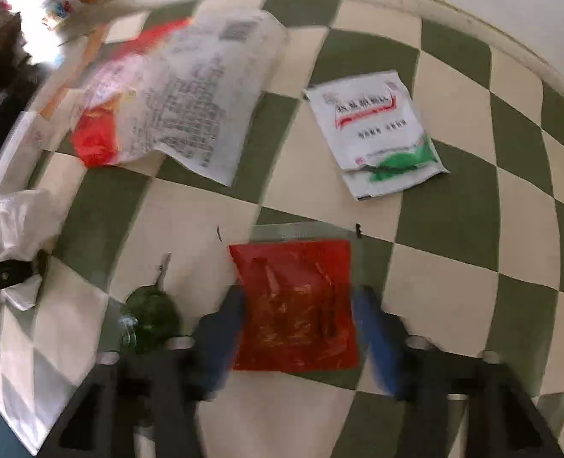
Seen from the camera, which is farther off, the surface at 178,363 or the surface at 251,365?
the surface at 251,365

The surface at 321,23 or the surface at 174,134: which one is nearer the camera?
the surface at 174,134

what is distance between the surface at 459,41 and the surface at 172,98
~23.8 cm

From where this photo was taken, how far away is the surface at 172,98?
~13.6 cm

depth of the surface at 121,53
~18.0 cm

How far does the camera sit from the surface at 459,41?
~14.6 cm

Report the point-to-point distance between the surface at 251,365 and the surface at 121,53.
~28.8 cm

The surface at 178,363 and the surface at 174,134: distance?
~12.0 cm

